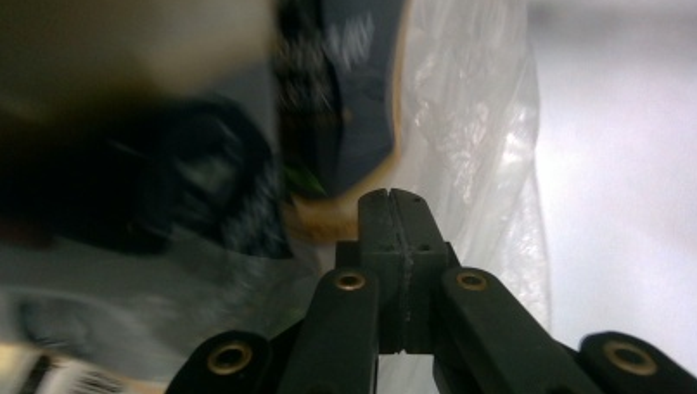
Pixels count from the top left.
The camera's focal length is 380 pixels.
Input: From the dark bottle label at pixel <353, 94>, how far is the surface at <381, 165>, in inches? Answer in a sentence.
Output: The real-world distance between the dark bottle label at pixel <353, 94> and the surface at <381, 165> is approximately 0.8 inches.
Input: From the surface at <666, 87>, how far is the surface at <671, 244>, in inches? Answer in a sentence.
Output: The real-world distance between the surface at <666, 87> and the surface at <671, 244> is approximately 3.8 inches.
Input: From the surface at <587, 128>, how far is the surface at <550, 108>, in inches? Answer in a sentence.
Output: The real-world distance between the surface at <587, 128> and the surface at <550, 108> is approximately 0.8 inches.
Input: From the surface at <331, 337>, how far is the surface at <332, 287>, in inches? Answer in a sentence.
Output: The real-world distance between the surface at <331, 337> and the surface at <332, 287> is approximately 0.5 inches.
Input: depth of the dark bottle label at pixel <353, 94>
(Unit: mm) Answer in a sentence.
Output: The z-distance from the camera to the dark bottle label at pixel <353, 94> is 92 millimetres.
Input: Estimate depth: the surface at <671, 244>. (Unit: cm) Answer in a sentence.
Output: From the lens, the surface at <671, 244> is about 14.7 centimetres away.
